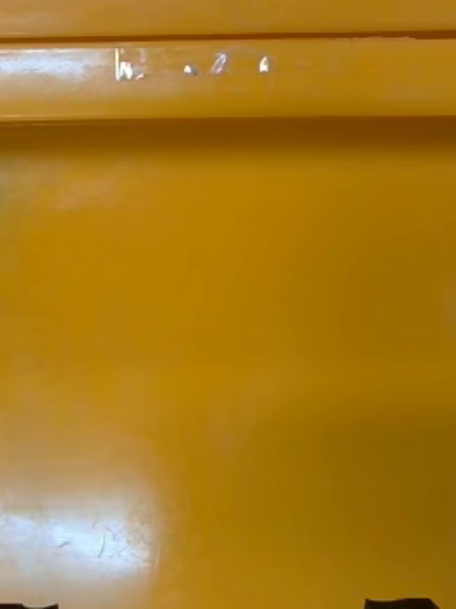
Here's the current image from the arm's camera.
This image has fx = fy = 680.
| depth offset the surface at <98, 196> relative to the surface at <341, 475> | -3.4 cm |
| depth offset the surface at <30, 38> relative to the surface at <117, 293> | -8.3 cm |
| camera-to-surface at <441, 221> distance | 21.3 cm |
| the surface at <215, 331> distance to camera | 22.3 cm |
